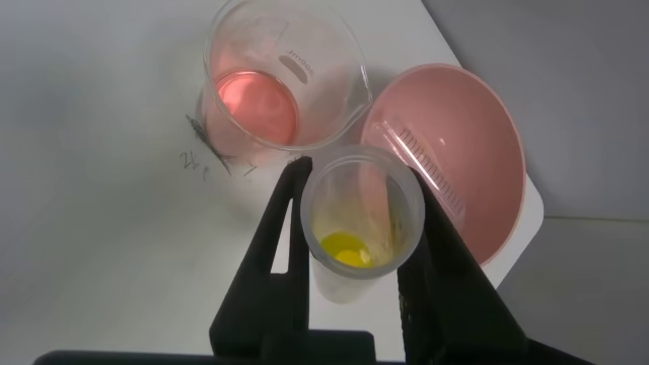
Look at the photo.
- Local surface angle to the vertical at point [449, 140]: 39°
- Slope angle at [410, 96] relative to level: 62°
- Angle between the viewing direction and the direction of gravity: 23°
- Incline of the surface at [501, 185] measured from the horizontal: 66°
